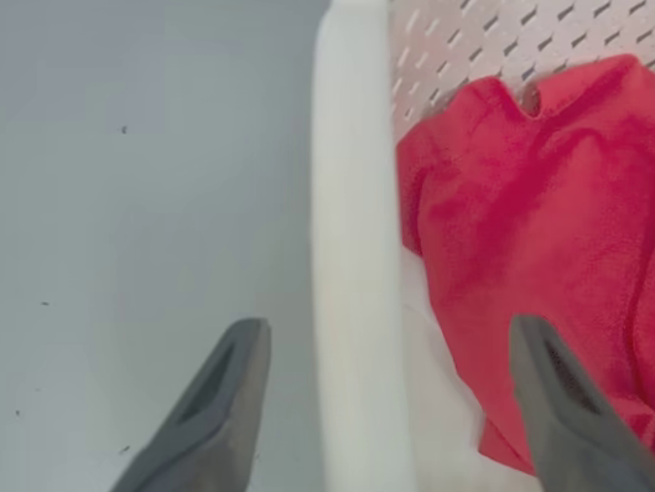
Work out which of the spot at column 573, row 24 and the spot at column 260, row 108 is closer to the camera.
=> spot at column 573, row 24
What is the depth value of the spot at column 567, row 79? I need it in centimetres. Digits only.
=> 18
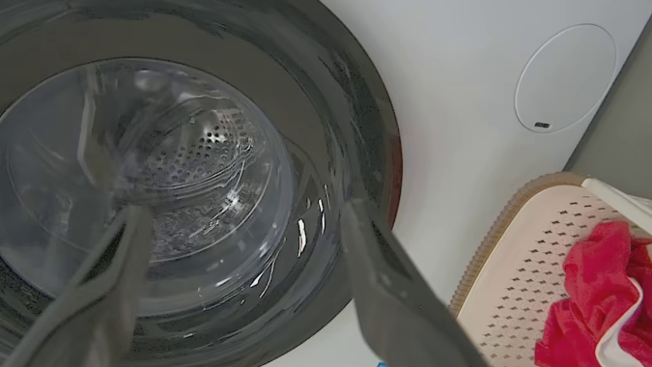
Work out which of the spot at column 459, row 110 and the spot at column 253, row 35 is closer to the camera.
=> spot at column 253, row 35
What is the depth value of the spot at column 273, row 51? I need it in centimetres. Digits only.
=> 34
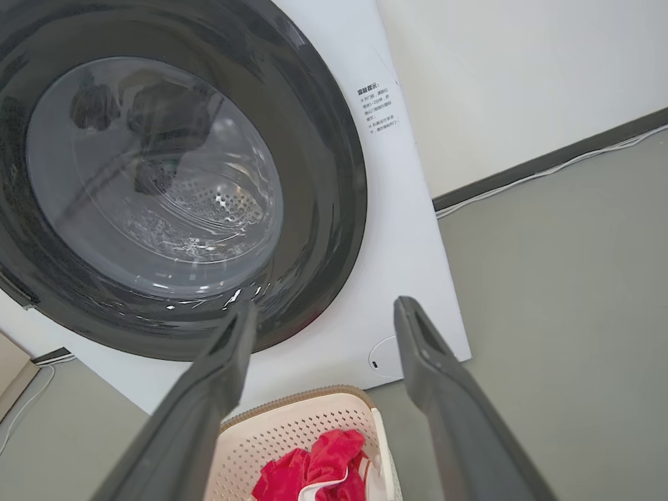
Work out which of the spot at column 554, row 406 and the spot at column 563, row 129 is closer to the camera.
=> spot at column 554, row 406
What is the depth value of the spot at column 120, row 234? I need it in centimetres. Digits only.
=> 45
